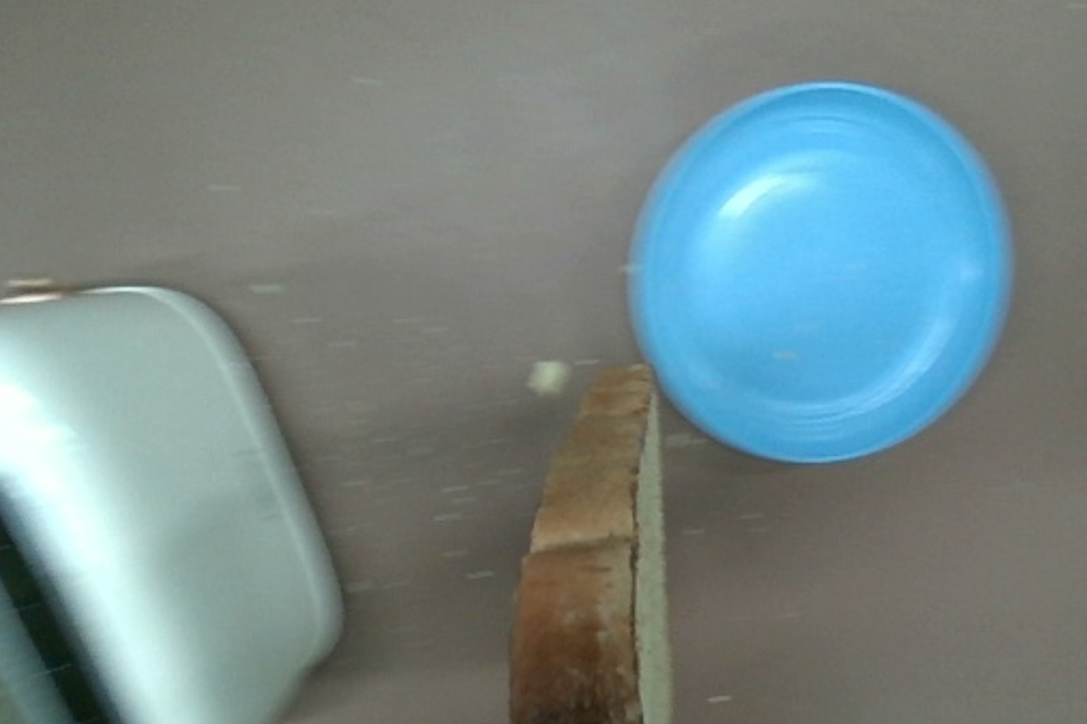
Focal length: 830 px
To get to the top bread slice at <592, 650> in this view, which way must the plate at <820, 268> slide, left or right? left
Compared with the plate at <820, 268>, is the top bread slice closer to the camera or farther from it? closer
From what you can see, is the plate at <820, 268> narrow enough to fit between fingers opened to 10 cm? no
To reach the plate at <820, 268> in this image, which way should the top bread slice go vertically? up
